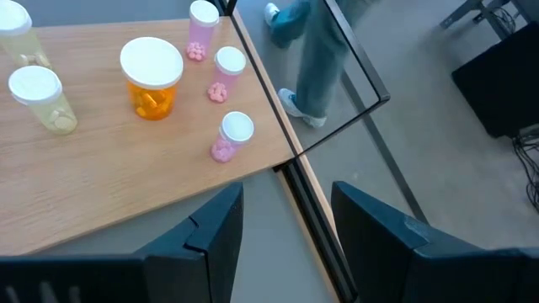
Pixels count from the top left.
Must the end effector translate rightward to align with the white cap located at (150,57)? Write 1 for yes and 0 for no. 0
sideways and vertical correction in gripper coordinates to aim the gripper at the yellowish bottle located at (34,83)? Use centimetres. It's 16.0cm to the left and 3.5cm up.
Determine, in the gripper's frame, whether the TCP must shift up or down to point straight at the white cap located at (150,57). It's up.
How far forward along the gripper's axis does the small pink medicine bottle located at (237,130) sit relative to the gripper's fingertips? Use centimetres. Something like 11.6cm.
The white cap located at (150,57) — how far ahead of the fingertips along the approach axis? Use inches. Approximately 4.9in.
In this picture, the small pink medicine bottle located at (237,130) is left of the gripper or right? Hmm, left.
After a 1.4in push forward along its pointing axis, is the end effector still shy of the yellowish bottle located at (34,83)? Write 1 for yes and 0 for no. 1
